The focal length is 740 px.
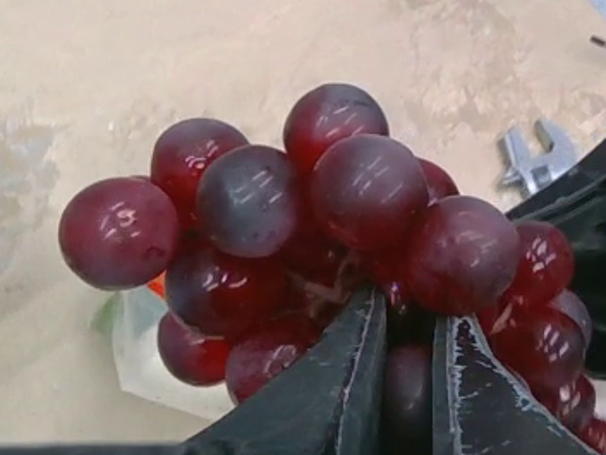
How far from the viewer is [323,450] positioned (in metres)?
0.07

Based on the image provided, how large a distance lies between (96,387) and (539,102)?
1.349 feet

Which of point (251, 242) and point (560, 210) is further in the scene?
point (560, 210)

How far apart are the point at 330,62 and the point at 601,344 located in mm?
393

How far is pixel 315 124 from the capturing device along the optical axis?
0.459 ft

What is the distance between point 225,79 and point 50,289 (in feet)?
0.62

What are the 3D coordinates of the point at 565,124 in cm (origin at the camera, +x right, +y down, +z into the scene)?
(23.0, -9.0, 61.8)

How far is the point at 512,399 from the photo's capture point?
0.285ft

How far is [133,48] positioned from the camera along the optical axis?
55.1 cm

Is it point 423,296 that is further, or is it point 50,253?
point 50,253

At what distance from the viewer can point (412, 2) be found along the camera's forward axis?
0.63 m

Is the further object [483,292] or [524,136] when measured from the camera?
[524,136]

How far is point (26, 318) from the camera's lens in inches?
18.36

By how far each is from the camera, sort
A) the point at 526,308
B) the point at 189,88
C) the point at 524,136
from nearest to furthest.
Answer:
the point at 526,308 < the point at 189,88 < the point at 524,136

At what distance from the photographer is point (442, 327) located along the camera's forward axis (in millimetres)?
117

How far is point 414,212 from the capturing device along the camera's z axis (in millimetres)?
127

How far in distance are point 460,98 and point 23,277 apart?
1.133 feet

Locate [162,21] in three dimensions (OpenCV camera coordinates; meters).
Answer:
(-0.100, -0.152, 0.565)

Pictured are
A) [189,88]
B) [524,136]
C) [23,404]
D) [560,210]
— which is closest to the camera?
[560,210]

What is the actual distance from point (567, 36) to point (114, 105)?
40.7 cm

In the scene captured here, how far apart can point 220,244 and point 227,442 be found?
0.06 meters

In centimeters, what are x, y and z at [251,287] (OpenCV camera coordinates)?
(-0.9, 1.1, 14.1)

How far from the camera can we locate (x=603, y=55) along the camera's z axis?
2.181 feet
